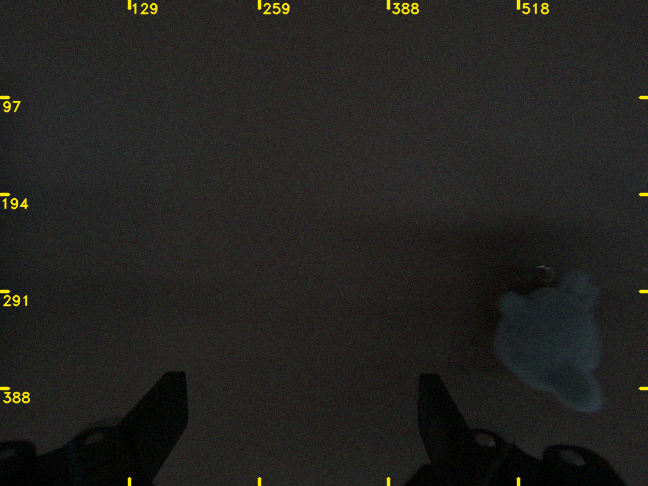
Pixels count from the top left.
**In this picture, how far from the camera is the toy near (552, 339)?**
32.0 centimetres.

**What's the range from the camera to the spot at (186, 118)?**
32.4 centimetres.

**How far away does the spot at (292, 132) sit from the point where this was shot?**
33.5 centimetres.

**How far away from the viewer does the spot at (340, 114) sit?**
33.7 centimetres.

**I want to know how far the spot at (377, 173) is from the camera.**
34.8 centimetres.

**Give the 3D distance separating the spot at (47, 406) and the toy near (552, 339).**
44.2 centimetres.

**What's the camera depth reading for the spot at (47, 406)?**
34.8 centimetres.

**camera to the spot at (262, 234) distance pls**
34.5 centimetres.

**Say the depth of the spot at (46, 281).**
33.2 centimetres.

